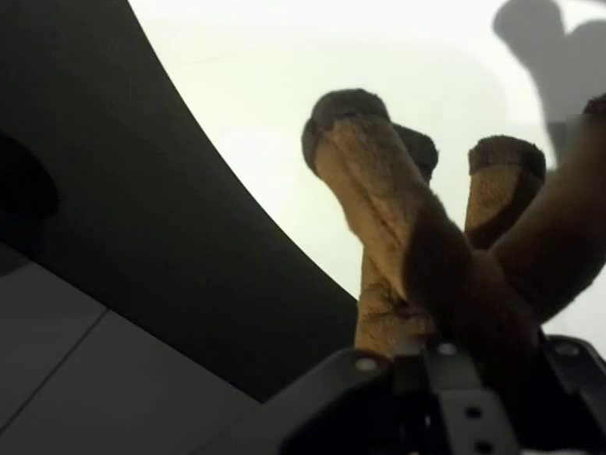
### Is the spot at pixel (186, 332) more remote from the camera than the spot at pixel (226, 243)?
yep

